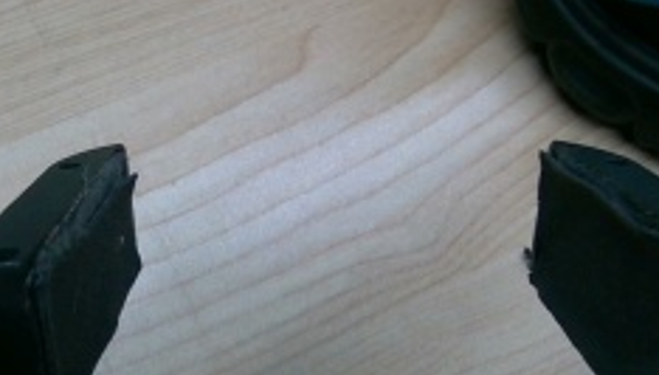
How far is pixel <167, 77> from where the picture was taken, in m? 0.170 meters
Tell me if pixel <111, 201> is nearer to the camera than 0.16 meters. yes
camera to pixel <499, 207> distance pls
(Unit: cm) 15.8 centimeters
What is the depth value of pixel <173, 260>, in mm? 142 millimeters
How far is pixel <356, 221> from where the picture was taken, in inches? 6.0 inches
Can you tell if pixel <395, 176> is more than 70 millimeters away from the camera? yes
